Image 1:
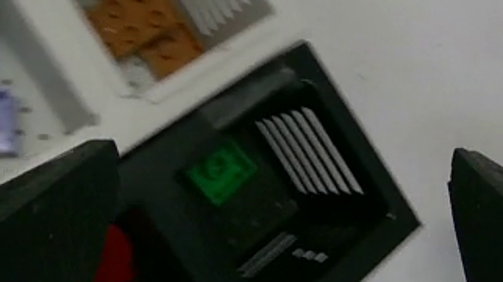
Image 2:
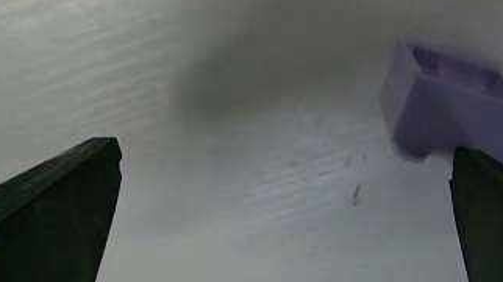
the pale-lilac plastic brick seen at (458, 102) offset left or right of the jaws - right: 44 millimeters
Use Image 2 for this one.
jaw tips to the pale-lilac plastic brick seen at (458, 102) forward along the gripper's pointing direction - 13 millimeters
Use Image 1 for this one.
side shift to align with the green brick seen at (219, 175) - left: 42 millimeters
